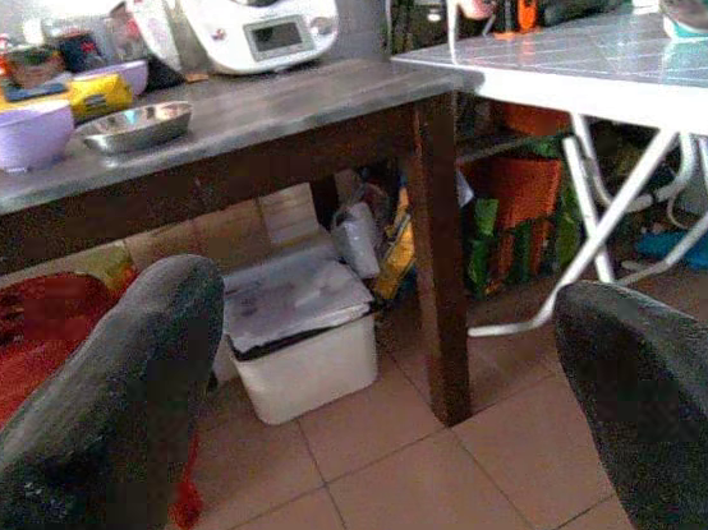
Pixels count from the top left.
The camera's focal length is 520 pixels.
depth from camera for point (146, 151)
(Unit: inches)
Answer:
~25.2 in
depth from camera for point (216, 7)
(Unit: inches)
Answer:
~38.1 in
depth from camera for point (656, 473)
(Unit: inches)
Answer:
~2.9 in
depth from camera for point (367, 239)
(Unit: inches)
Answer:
~48.4 in
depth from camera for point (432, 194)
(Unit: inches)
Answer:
~32.0 in
